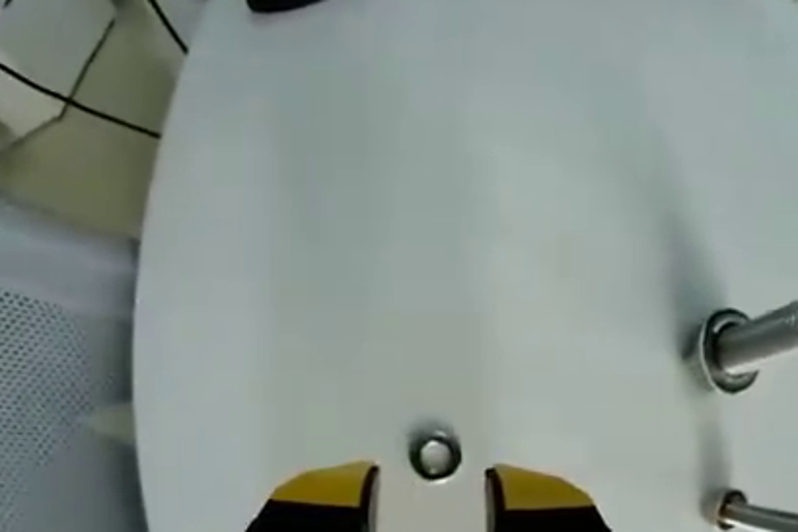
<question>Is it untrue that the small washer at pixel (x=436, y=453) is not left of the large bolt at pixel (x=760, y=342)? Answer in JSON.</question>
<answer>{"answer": "yes"}</answer>
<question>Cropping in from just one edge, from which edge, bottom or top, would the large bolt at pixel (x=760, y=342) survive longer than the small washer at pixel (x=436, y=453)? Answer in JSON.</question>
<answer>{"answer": "bottom"}</answer>
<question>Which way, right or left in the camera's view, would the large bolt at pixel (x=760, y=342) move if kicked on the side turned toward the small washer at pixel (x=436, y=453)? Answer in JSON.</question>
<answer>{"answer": "right"}</answer>
